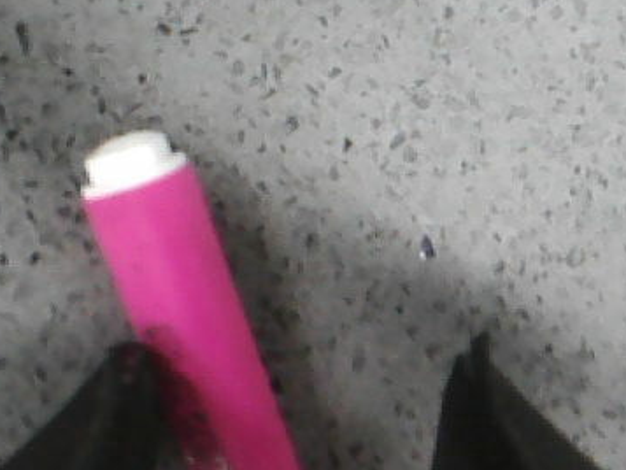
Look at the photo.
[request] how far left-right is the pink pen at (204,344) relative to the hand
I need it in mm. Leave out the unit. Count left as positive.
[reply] +13
